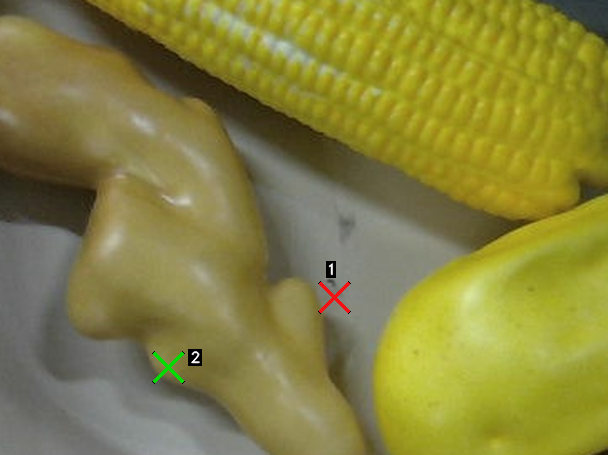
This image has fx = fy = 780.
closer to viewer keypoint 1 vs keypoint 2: keypoint 2
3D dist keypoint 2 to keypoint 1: 52 mm
